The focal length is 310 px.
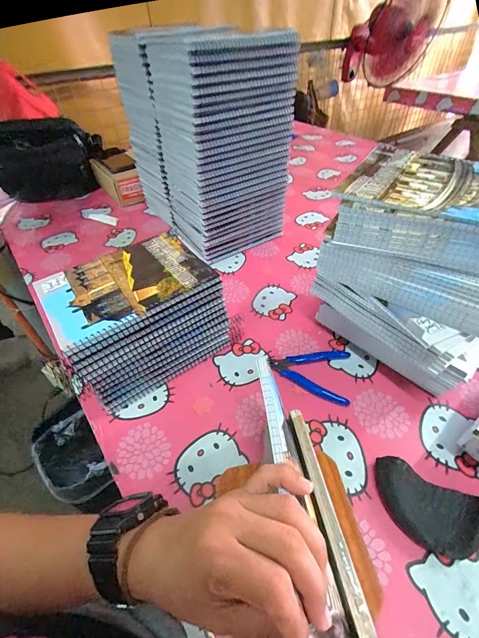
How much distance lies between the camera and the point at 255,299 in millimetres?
552

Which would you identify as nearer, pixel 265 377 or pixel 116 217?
pixel 265 377

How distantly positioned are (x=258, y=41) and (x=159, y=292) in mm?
416

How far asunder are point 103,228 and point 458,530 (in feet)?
2.686

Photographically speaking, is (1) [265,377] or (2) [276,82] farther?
(2) [276,82]

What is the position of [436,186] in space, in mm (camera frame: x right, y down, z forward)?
(212, -143, 329)

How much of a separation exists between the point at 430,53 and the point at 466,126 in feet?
2.408

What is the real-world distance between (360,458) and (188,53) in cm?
56.2

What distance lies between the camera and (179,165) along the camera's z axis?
569 millimetres

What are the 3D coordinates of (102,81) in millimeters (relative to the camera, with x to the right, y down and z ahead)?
(-505, -876, 1126)

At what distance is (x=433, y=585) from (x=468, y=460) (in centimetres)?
14.0

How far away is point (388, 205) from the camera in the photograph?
309 millimetres

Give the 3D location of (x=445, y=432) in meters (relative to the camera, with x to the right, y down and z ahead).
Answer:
(0.252, 0.139, 0.373)

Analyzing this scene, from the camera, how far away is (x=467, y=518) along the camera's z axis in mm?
295

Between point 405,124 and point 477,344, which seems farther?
point 405,124

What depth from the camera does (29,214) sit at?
2.692 feet

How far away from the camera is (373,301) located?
389 mm

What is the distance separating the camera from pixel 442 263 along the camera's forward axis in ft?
1.034

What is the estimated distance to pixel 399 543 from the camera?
0.986 feet

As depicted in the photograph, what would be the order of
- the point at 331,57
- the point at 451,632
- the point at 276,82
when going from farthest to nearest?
the point at 331,57, the point at 276,82, the point at 451,632

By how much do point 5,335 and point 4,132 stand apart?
1.173 metres

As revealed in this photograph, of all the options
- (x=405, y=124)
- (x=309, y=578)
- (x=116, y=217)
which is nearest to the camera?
(x=309, y=578)

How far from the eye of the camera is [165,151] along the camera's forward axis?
0.595 m
